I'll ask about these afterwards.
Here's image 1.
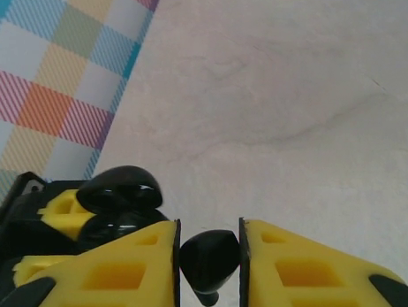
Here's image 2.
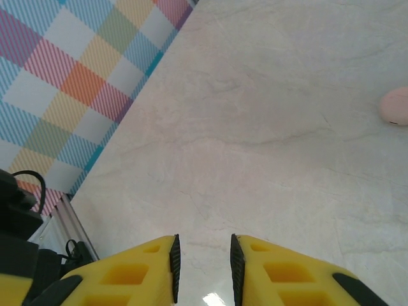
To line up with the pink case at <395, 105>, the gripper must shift right.
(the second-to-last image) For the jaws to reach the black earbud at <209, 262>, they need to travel 0.0 centimetres to the left, 0.2 centimetres down and 0.5 centimetres back.
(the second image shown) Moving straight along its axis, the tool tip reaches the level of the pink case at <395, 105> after 23.5 centimetres.
